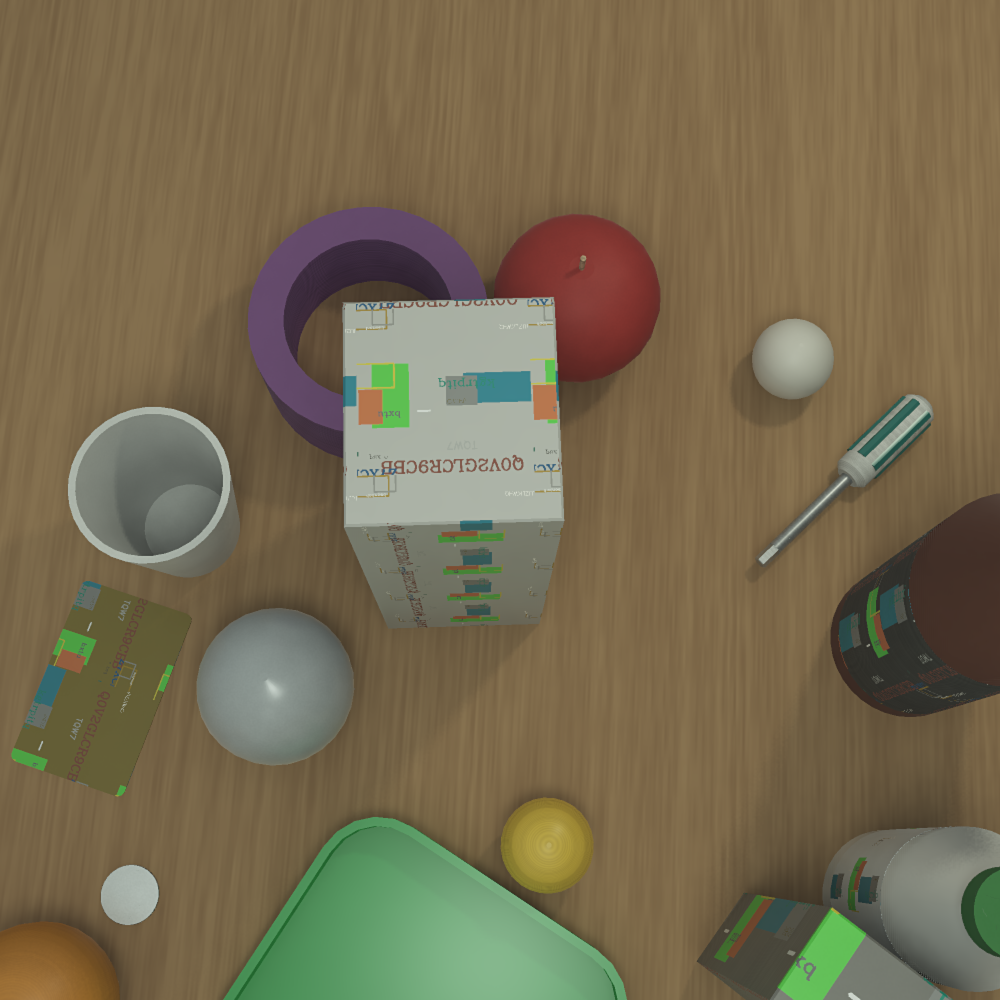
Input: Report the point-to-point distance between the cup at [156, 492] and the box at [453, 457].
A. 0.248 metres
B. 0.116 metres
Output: A. 0.248 metres
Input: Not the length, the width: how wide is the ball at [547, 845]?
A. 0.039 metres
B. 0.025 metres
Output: A. 0.039 metres
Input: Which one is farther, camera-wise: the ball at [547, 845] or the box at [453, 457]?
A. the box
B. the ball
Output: B. the ball
